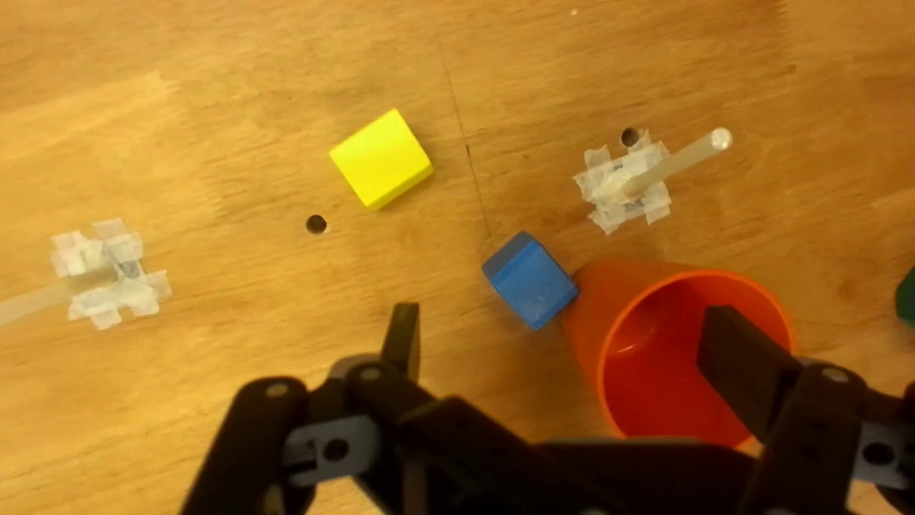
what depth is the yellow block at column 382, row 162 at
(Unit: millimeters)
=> Approx. 221mm
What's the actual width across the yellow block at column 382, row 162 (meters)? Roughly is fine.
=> Approx. 0.03m
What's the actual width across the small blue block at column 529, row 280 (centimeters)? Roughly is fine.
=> Approx. 4cm
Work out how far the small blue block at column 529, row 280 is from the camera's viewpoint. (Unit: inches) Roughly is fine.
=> Approx. 9in
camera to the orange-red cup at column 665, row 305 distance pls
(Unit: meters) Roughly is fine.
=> Approx. 0.27m
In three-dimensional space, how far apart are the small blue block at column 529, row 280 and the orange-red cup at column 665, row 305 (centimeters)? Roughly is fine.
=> Approx. 8cm
